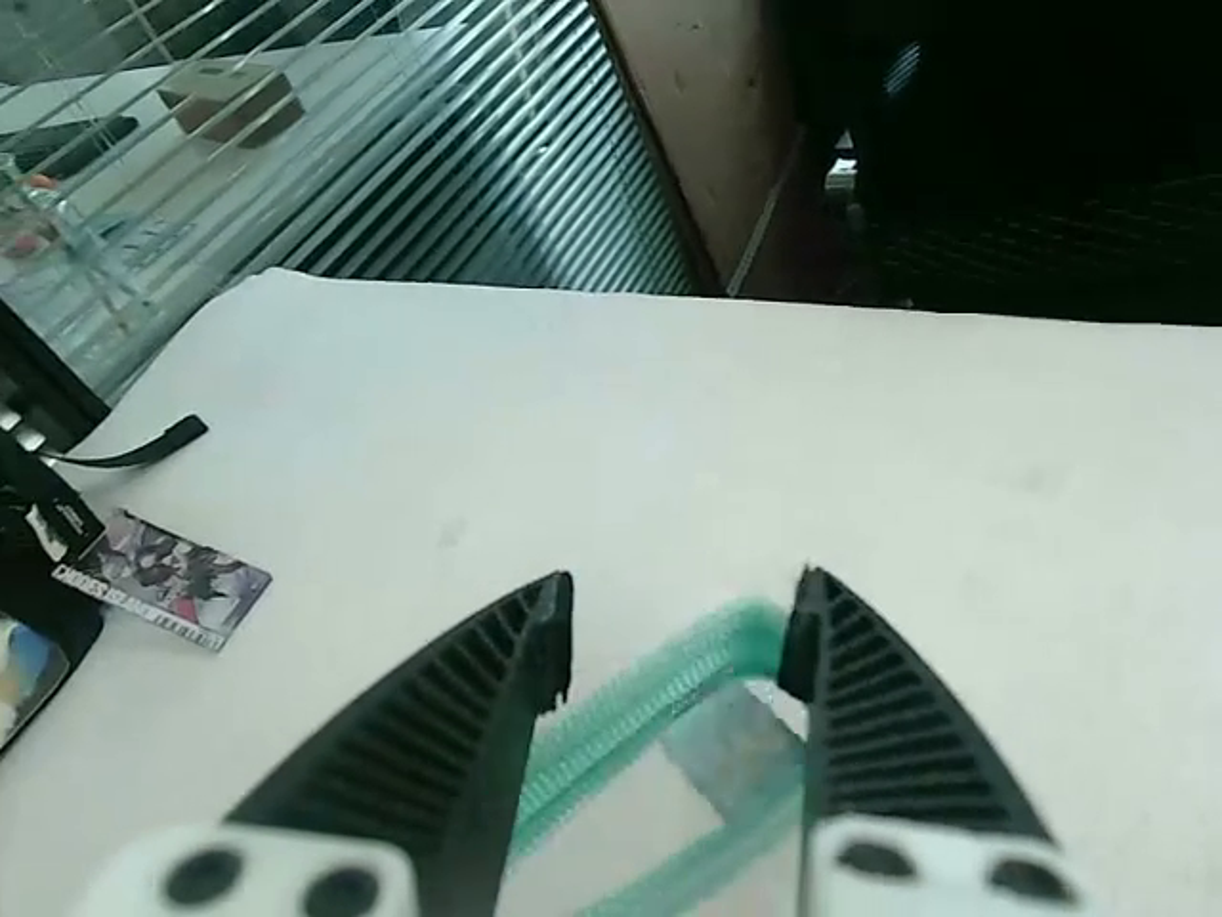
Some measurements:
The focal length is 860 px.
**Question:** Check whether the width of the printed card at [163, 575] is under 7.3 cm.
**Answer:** Yes.

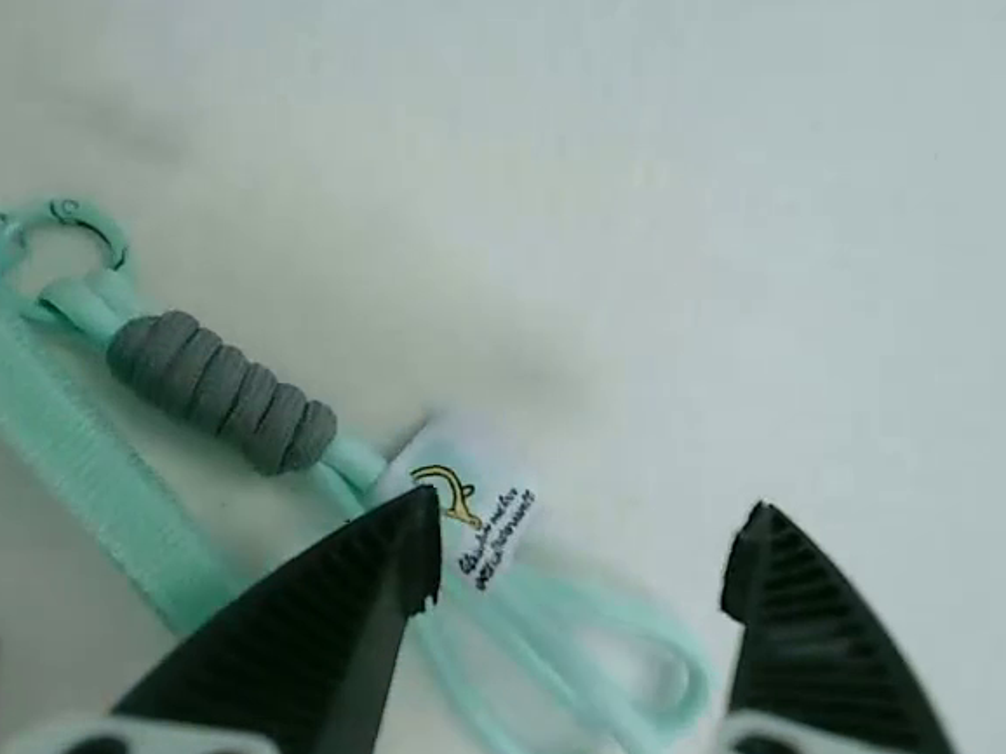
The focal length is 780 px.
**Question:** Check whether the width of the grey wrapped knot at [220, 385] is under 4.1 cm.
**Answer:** Yes.

